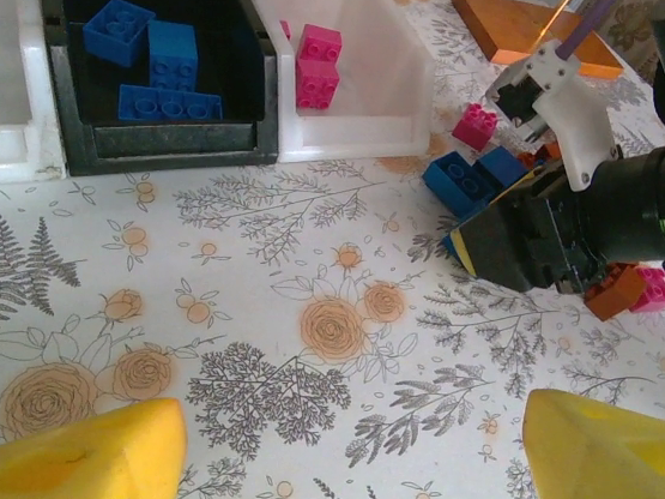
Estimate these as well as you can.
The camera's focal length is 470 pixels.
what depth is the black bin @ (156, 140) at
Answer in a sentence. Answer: The camera sees the black bin @ (156, 140) at a depth of 27.0cm.
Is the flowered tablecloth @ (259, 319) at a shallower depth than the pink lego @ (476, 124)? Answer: Yes
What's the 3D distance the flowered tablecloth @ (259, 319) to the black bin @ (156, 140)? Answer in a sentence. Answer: The 3D distance between the flowered tablecloth @ (259, 319) and the black bin @ (156, 140) comes to 11.9cm.
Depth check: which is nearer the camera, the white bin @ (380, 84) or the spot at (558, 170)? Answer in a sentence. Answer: Between the spot at (558, 170) and the white bin @ (380, 84), the nearer to the camera turns out to be the spot at (558, 170).
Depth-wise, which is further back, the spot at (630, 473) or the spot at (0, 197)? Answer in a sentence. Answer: Out of the spot at (630, 473) and the spot at (0, 197), the one further from the camera is the spot at (0, 197).
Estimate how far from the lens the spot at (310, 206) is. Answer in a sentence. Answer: The photo places the spot at (310, 206) at a depth of 32.8cm.
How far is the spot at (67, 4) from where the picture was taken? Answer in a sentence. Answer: The spot at (67, 4) has a depth from the camera of 33.4cm.
